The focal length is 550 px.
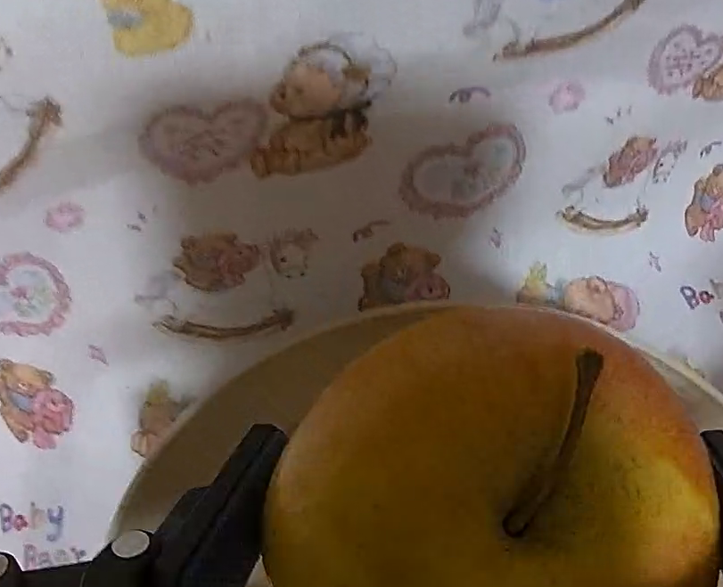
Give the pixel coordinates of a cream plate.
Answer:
(165, 455)

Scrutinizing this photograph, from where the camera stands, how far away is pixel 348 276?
16.5 cm

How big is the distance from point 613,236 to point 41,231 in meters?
0.18

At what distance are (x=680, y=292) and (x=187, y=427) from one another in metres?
0.17

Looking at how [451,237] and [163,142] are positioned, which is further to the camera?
[451,237]

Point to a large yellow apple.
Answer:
(490, 526)

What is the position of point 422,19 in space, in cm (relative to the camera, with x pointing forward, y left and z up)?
(10.1, -1.0, 5.6)

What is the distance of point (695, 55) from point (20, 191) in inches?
7.09

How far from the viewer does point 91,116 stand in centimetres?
9.7

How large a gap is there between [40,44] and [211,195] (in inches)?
2.22

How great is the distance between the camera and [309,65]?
0.342 ft

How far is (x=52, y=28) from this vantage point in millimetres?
79

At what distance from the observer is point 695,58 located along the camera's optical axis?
5.00 inches

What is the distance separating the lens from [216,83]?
0.10m

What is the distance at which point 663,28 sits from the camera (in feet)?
0.38

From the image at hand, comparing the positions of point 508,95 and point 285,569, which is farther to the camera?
point 508,95

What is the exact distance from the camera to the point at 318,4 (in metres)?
0.09

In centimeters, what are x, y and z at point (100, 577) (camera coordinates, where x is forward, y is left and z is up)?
(6.9, 4.2, -4.2)

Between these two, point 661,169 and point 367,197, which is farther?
point 661,169
